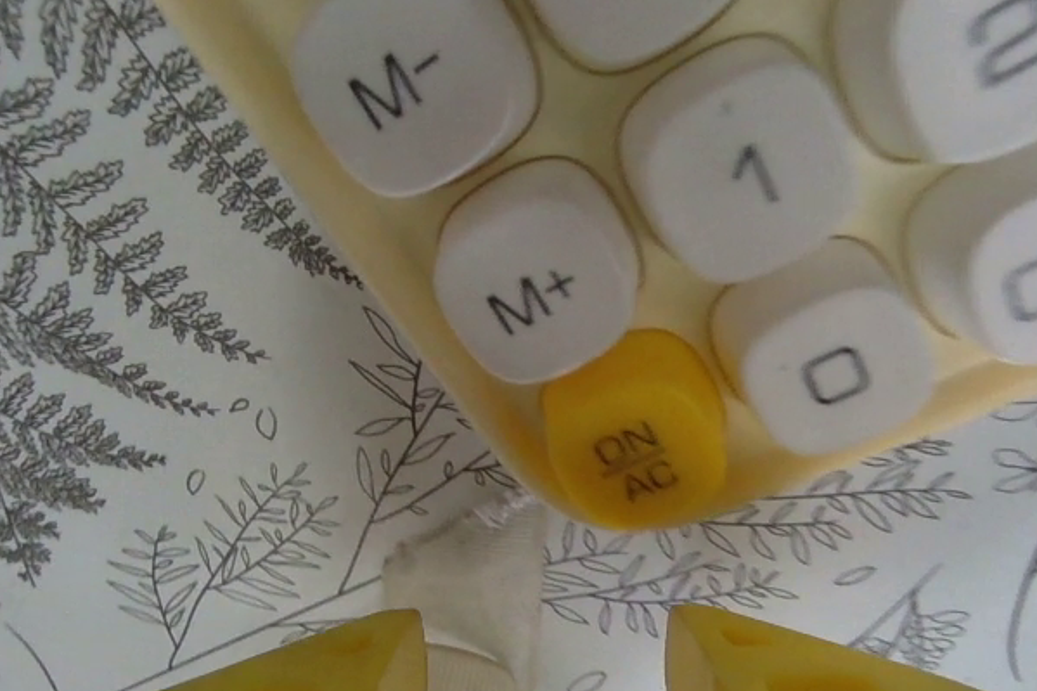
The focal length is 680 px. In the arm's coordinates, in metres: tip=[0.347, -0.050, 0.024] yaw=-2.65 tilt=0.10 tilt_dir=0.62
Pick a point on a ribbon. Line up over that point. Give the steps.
Ribbon: at (473, 662)
Going straight down, the gripper lands at: (553, 579)
Offset right in the image ≈ -0.012 m
Offset up in the image ≈ -0.015 m
Image right, in the arm's axes = (cos(yaw), sin(yaw)) = (cos(-2.65), sin(-2.65)) = (-0.882, -0.472)
Image up, in the arm's axes = (-sin(yaw), cos(yaw)) = (0.472, -0.882)
Move = offset right × image right + offset up × image up = -0.012 × (-0.882, -0.472) + (-0.015) × (0.472, -0.882) = (0.004, 0.019) m
Goal = tip + move = (0.347, -0.050) + (0.004, 0.019) = (0.351, -0.031) m
Length of the move = √(0.004² + 0.019²) = 0.019 m
Lined up before the move (within 0.02 m)? 0.019 < 0.02, so yes
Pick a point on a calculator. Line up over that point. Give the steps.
Calculator: at (672, 194)
Going straight down, the gripper lands at: (553, 579)
Offset right in the image ≈ 0.011 m
Offset up in the image ≈ 0.063 m
Image right, in the arm's axes = (cos(yaw), sin(yaw)) = (cos(-2.65), sin(-2.65)) = (-0.882, -0.472)
Image up, in the arm's axes = (-sin(yaw), cos(yaw)) = (0.472, -0.882)
Move = offset right × image right + offset up × image up = 0.011 × (-0.882, -0.472) + 0.063 × (0.472, -0.882) = (0.020, -0.061) m
Goal = tip + move = (0.347, -0.050) + (0.020, -0.061) = (0.367, -0.111) m
Length of the move = √(0.020² + (-0.061)²) = 0.064 m
Lined up before the move (within 0.02 m)? 0.064 ≥ 0.02, so no
